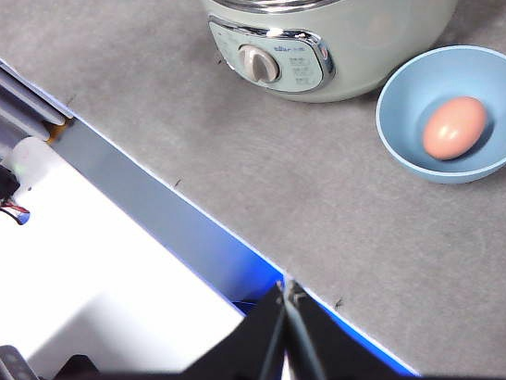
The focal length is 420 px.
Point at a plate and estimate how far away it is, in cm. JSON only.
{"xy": [401, 94], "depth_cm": 36.5}
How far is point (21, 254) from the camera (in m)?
0.48
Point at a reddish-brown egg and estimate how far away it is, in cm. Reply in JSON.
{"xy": [455, 127], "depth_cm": 34.2}
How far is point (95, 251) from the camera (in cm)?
45.1
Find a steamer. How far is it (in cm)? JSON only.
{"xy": [354, 38], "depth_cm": 33.1}
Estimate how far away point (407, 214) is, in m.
0.37
